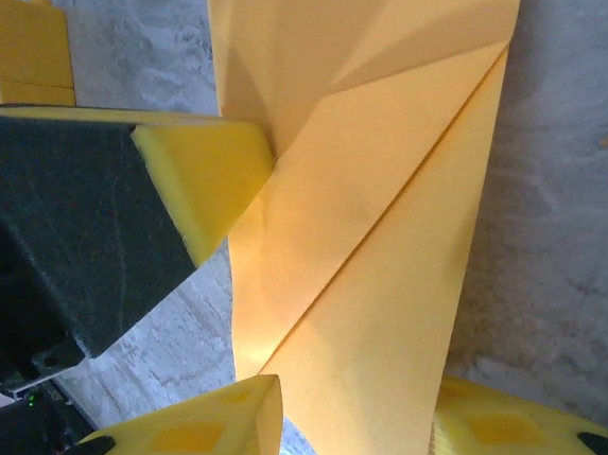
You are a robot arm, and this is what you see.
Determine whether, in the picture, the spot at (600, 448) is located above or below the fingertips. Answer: below
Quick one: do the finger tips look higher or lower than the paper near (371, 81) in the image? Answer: lower
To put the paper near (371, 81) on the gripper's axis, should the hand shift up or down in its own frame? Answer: up
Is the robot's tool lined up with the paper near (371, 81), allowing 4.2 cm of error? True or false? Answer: false
